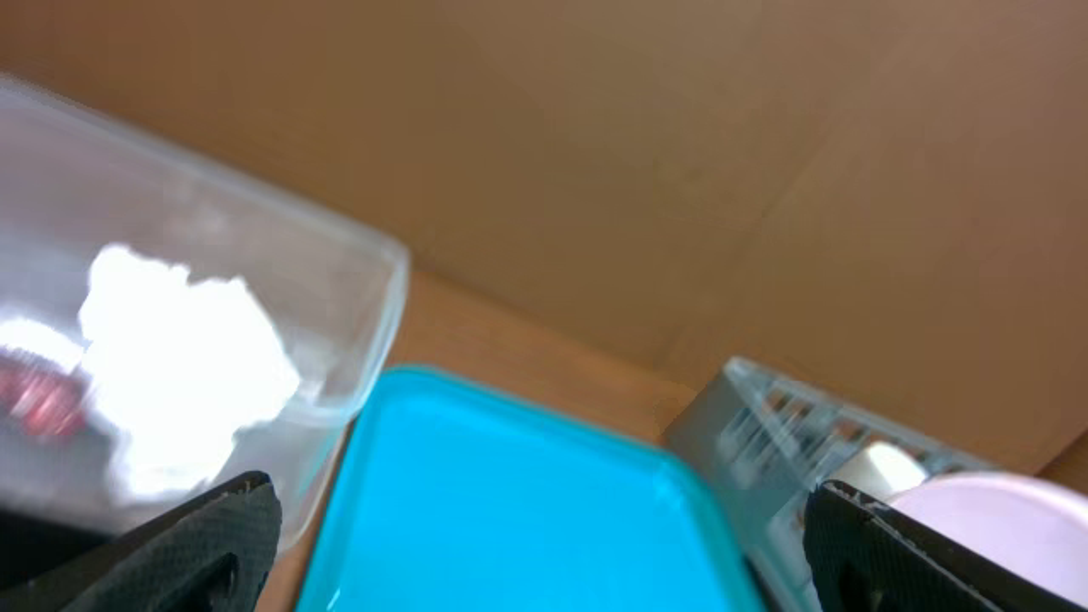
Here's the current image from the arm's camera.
object width the white tissue at (187, 364) (centimetres):
10.0
